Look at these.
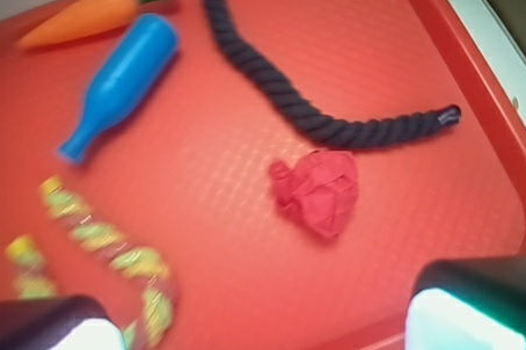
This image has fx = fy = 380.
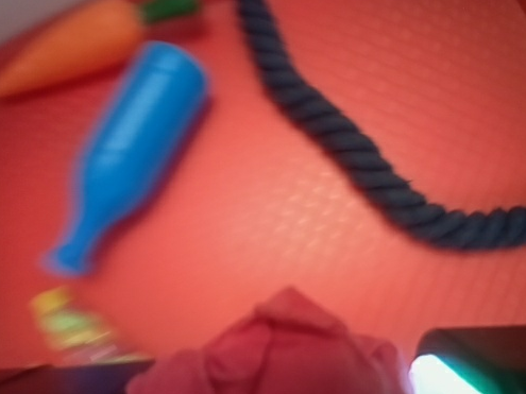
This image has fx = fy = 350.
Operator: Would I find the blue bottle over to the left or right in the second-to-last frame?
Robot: left
